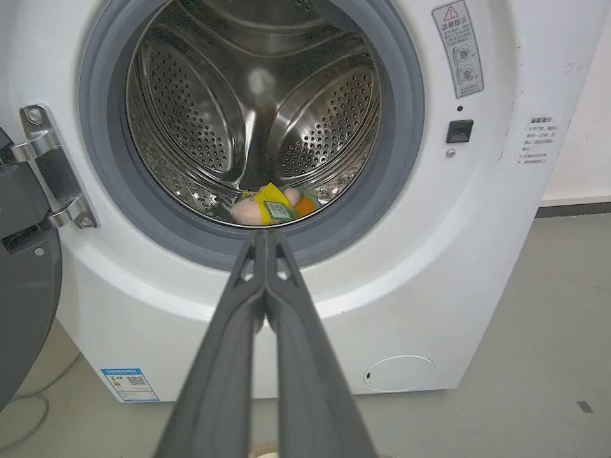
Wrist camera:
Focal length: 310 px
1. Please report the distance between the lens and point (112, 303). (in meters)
0.396
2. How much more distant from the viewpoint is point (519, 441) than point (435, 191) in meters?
0.163
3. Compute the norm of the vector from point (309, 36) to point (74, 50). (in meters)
0.438
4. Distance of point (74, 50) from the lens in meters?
0.248
